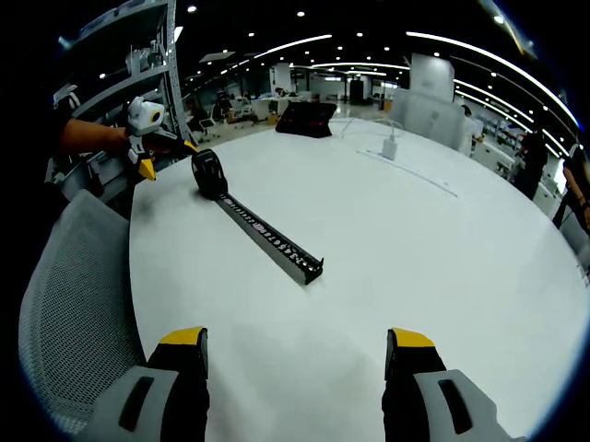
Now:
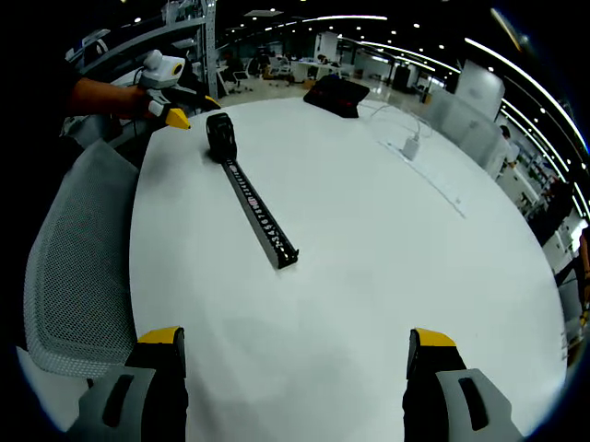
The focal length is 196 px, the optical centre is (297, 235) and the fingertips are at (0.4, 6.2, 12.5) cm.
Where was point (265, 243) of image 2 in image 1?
[285, 262]
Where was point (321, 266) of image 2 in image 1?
[347, 272]
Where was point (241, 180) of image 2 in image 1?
[239, 210]
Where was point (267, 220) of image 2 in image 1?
[279, 240]
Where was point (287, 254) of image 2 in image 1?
[311, 267]
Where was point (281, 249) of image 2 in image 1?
[303, 263]
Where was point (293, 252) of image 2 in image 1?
[317, 264]
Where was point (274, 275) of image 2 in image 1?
[302, 292]
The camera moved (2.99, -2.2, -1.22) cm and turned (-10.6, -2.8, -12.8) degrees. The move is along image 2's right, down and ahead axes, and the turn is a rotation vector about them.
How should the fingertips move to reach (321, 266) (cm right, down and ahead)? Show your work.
In image 1: (347, 272)
Lens distortion: small
Without the rotation = (347, 272) rotated by (10.6, 2.8, 12.8) degrees = (351, 247)
Disparity in x = 351 − 321 = 30 px
Pixels from centre = 351 − 297 = 54 px
Depth = (focal length × move right − pixels from centre × move ahead) / disparity = (196 × 2.99 − 54 × (-1.22)) / 30 = (586.04 − (-65.88)) / 30 = 651.92 / 30 = 21.7 cm
Right of the camera = (x − centre x) × depth / focal length = (321 − 297) × 21.7 / 196 = 2.7 cm
Down from the camera = (y − centre y) × depth / focal length = (266 − 235) × 21.7 / 196 = 3.4 cm
From the fingertips = (right, down, depth) − fingertips = (2.7, 3.4, 21.7) − (0.4, 6.2, 12.5) = (2.3, -2.8, 9.2) cm
Between the fingers? no
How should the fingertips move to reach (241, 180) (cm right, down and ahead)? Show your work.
In image 1: (239, 210)
Lens distortion: too large to triangulate
Estimated depth ≈ 28.9 cm
Right of the camera ≈ -8.8 cm
Down from the camera ≈ -8.6 cm
From the fingertips = (right, down, depth) − fingertips = (-8.8, -8.6, 28.9) − (0.4, 6.2, 12.5) = (-9.2, -14.8, 16.4) cm
Between the fingers? no
